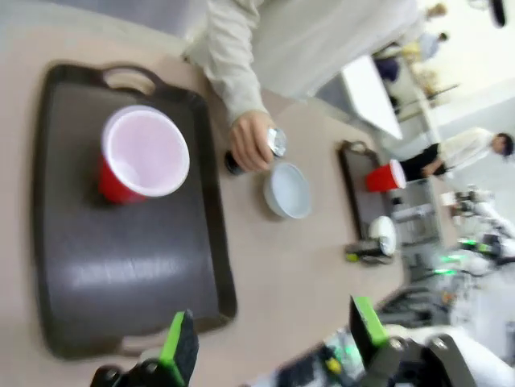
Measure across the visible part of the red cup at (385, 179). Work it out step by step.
Real size ~ 8.7 cm
Edge pixels: (383, 165), (387, 191)
Size in the image = sqrt((387 - 383)**2 + (191 - 165)**2) = 26 px
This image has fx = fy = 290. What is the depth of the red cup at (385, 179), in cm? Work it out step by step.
Distance = focal length * real size / size in the image = 290 * 8.7 / 26 = 97.0 cm
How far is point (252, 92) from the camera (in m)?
0.460
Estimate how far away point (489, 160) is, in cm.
341.6
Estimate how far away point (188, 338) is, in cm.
11.3
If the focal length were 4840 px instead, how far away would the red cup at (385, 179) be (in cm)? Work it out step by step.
Distance = focal length * real size / size in the image = 4840 * 8.7 / 26 = 1619.5 cm
